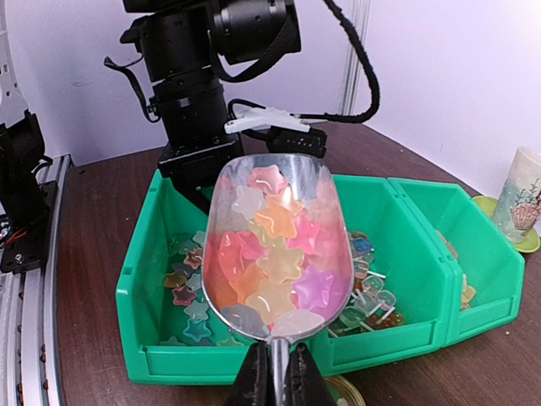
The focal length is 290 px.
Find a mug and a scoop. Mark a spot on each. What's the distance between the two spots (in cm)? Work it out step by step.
Mug: pixel (517, 211), depth ≈ 32.5 cm
Scoop: pixel (279, 268), depth ≈ 10.9 cm
Gap across the image ≈ 36.6 cm
Depth gap = 32.5 - 10.9 = 21.6 cm
Straight-line distance = √(gap across the image² + depth gap²) = √(36.6² + 21.6²) = 42.5 cm
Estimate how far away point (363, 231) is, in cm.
31.7
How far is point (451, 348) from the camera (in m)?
0.222
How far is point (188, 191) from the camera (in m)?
0.245
